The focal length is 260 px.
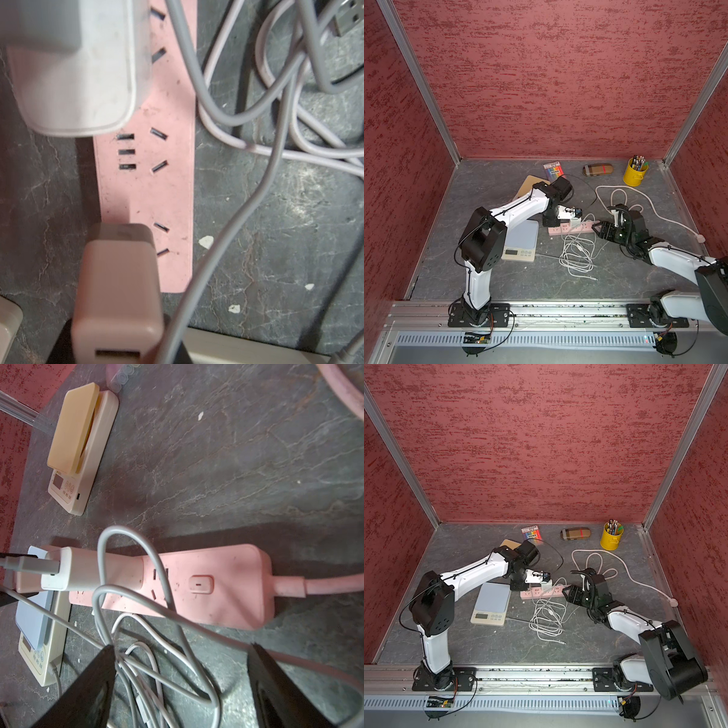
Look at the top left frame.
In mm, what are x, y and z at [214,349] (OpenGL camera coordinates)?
(18, -96, -173)

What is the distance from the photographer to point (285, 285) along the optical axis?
0.577ft

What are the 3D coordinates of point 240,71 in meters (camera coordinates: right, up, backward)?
(0.025, 0.049, -0.134)

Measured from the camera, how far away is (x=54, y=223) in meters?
0.15

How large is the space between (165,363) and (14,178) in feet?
0.43

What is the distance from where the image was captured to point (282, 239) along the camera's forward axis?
0.543 feet

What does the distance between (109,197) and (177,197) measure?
0.104 feet

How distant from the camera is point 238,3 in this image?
0.12 m

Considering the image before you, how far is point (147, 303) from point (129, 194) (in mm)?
56

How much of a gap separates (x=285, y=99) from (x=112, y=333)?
4.47 inches

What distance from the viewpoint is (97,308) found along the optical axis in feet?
0.23

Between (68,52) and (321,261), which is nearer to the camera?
(68,52)

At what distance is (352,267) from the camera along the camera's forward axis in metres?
0.17

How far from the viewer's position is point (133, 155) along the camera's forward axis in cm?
11.5

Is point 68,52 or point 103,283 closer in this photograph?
point 68,52

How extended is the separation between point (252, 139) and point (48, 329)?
0.615 feet

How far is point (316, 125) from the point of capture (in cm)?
14.2

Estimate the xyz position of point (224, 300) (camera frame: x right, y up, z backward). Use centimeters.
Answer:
(2.4, -7.0, -17.9)

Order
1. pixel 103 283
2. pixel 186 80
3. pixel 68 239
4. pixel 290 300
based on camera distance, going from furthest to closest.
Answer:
pixel 290 300 > pixel 68 239 > pixel 186 80 > pixel 103 283

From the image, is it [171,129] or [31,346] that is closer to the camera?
[171,129]

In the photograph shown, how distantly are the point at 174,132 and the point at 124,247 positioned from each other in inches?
1.95

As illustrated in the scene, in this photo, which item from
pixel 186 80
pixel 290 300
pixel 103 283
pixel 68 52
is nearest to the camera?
pixel 68 52

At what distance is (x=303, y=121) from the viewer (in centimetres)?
14.4
